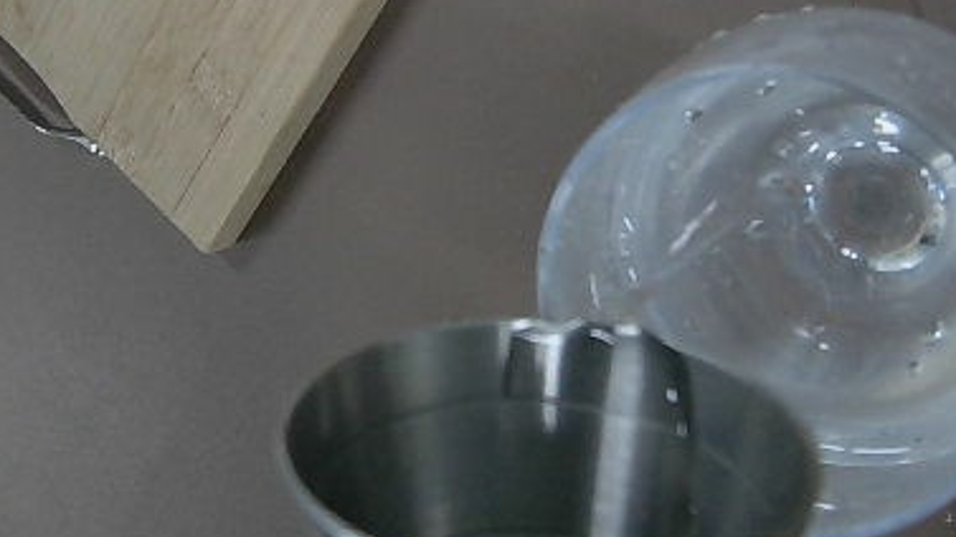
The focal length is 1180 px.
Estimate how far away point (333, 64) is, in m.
0.399
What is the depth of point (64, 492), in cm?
49.5
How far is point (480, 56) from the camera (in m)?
0.383
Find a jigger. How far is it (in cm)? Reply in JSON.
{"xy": [546, 510], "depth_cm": 17.8}
